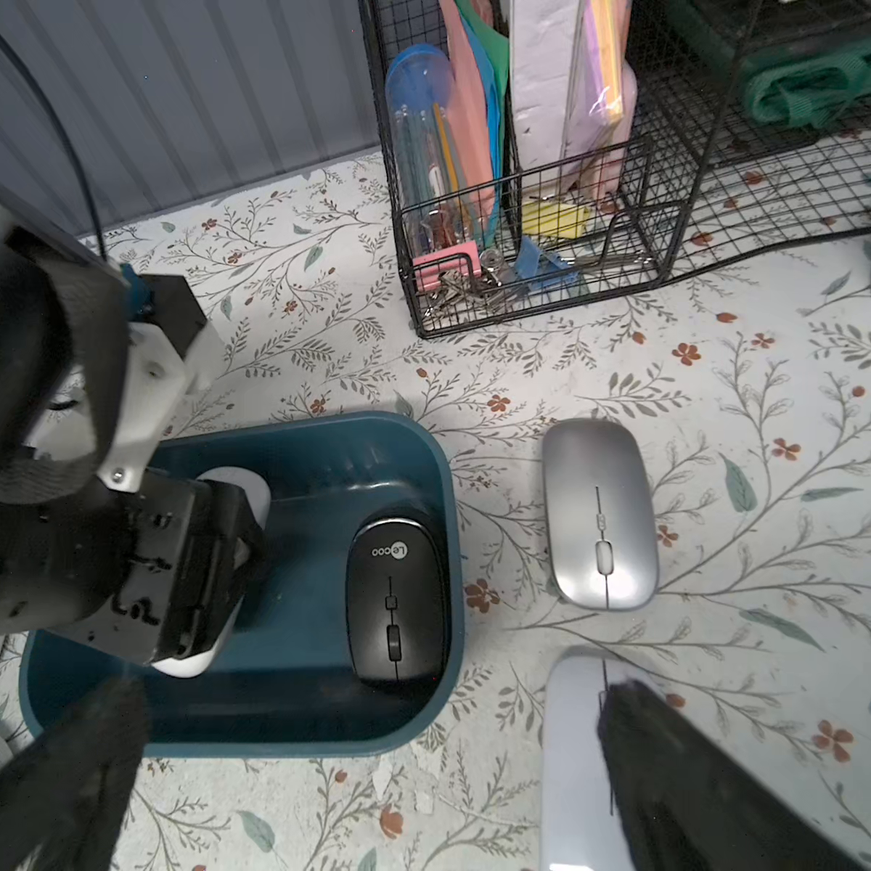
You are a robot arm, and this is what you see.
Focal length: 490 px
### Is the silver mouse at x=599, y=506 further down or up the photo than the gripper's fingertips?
Up

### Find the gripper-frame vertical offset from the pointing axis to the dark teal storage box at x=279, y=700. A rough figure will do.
17 centimeters down

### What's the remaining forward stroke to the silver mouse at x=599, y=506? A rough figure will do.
About 17 centimeters

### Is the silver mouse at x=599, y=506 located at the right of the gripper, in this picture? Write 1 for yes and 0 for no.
1

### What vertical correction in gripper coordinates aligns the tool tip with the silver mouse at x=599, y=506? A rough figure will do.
7 centimeters down

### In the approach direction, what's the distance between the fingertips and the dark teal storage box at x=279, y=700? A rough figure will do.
About 13 centimeters

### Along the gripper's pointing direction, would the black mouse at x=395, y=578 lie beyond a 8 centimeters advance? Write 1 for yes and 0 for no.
1

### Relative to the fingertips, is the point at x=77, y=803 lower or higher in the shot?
Lower

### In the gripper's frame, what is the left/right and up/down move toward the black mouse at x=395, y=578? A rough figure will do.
1 centimeter right / 10 centimeters down

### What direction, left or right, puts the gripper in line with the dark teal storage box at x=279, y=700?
Left

